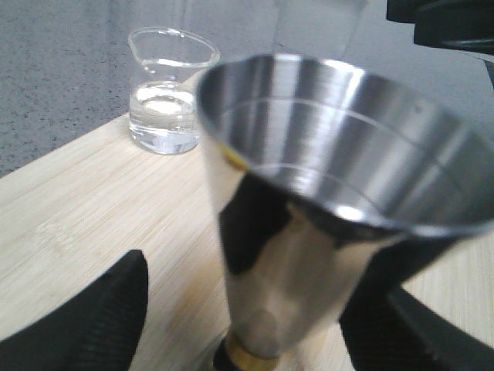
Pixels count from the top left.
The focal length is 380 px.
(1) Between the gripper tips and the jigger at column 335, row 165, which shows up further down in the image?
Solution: The gripper tips.
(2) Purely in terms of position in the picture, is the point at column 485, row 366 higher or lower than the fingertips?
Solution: Lower.
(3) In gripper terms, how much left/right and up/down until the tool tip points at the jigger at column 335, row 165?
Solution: 25 mm to the right; 36 mm up.
